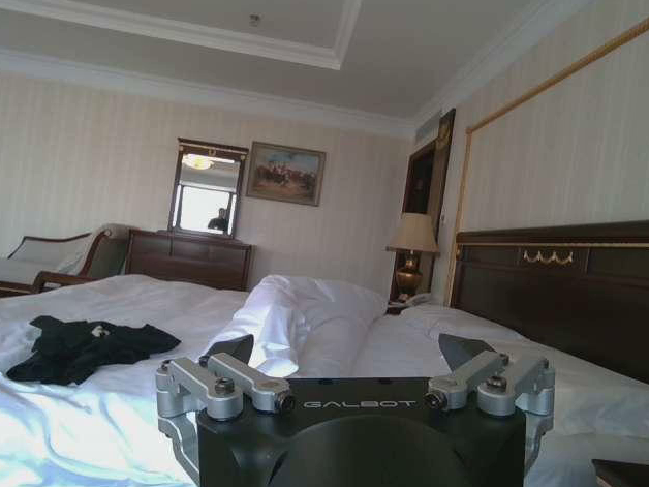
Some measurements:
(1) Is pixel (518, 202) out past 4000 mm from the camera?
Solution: nope
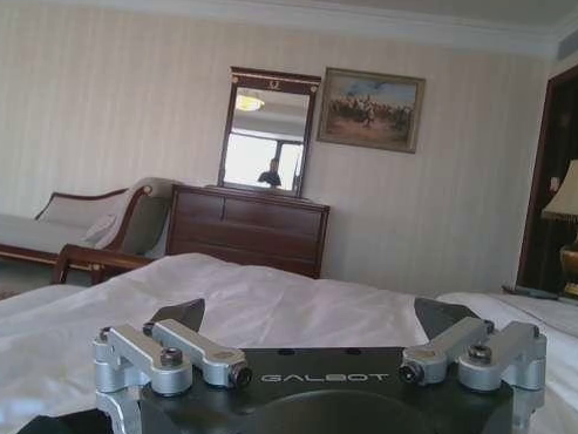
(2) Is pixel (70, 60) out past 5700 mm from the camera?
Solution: nope
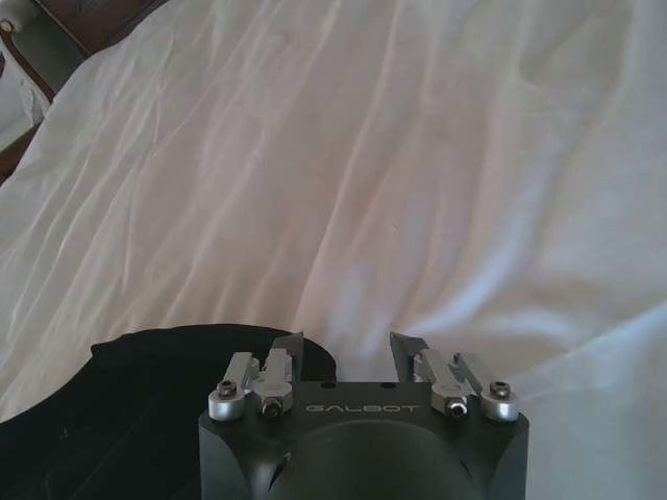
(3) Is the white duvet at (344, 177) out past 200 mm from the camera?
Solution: yep
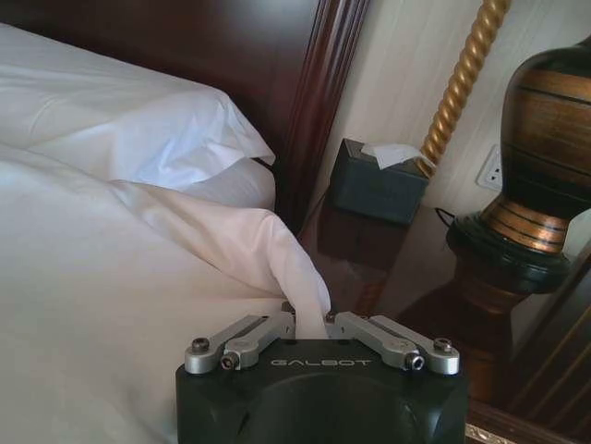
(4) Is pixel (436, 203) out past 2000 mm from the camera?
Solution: nope
